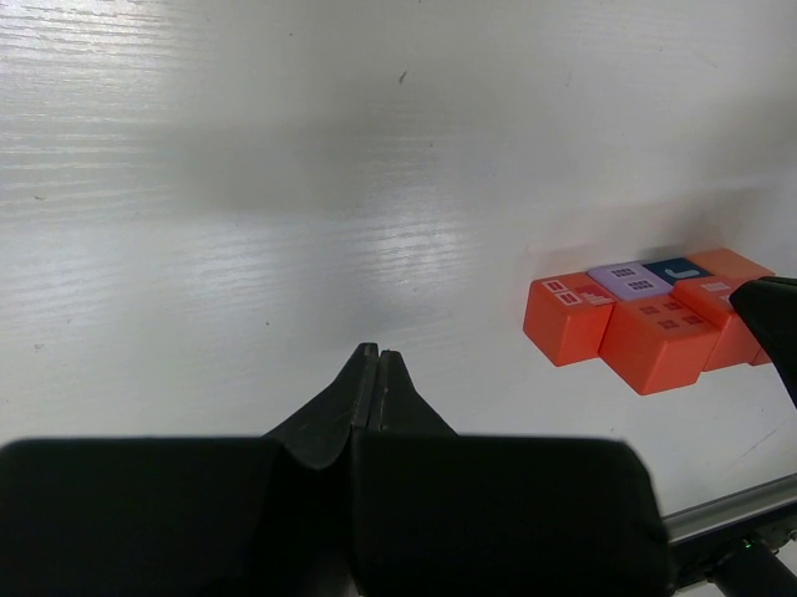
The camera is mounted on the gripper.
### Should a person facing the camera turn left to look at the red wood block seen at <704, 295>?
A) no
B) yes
B

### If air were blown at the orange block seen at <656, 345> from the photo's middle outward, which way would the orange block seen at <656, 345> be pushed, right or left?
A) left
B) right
B

